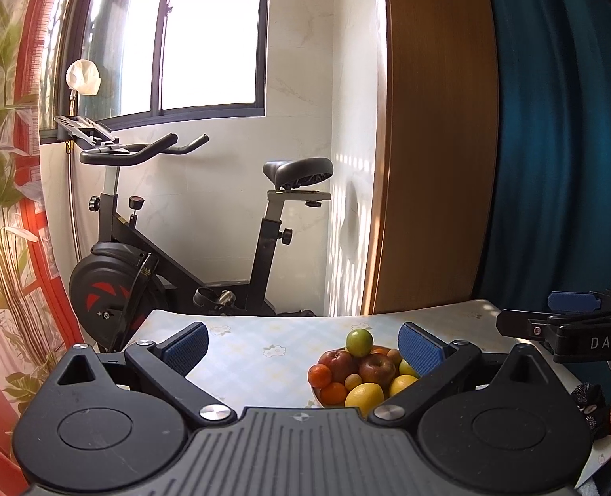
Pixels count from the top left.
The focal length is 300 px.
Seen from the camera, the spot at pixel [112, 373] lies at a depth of 3 in.
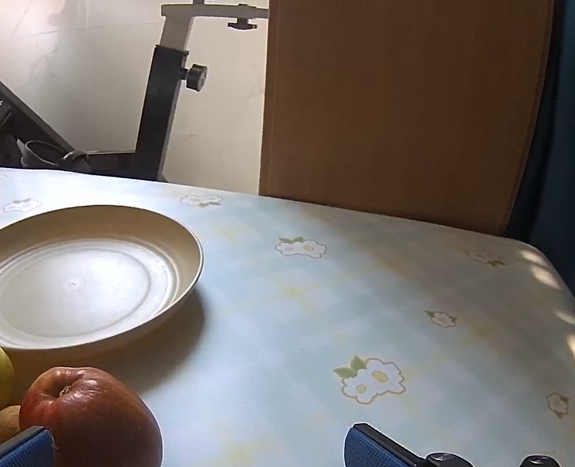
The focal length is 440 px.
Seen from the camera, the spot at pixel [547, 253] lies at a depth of 20 in.
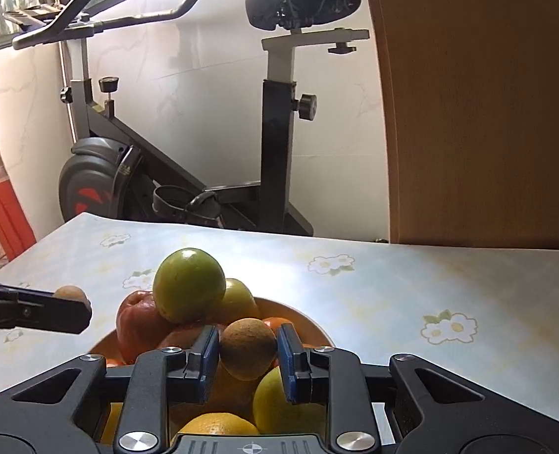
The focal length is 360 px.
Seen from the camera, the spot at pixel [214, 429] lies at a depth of 6 in.
